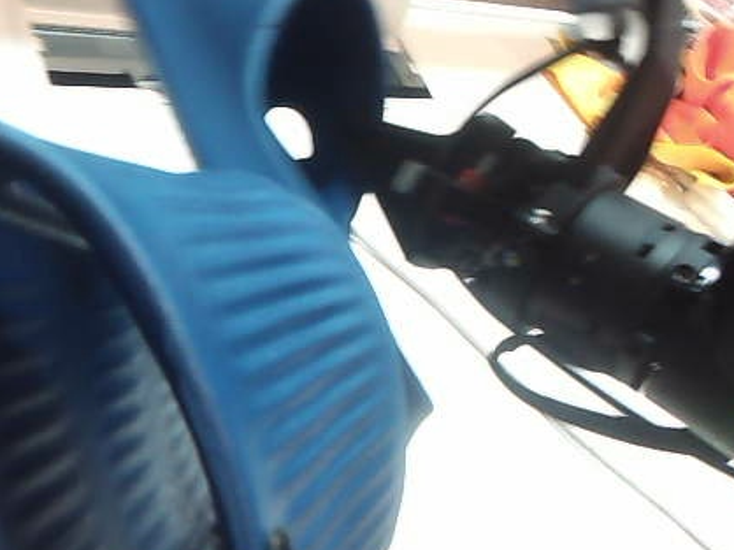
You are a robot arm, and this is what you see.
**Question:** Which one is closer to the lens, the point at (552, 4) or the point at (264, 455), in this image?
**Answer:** The point at (264, 455).

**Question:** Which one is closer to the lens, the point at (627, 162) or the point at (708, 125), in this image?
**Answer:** The point at (627, 162).

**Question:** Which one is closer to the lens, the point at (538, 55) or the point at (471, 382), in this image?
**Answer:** The point at (471, 382).

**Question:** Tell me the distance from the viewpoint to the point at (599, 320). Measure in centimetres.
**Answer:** Around 26.2cm.

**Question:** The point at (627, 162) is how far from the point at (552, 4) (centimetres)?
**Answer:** Around 72.9cm.

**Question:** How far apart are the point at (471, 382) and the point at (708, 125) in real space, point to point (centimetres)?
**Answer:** Around 44.8cm.

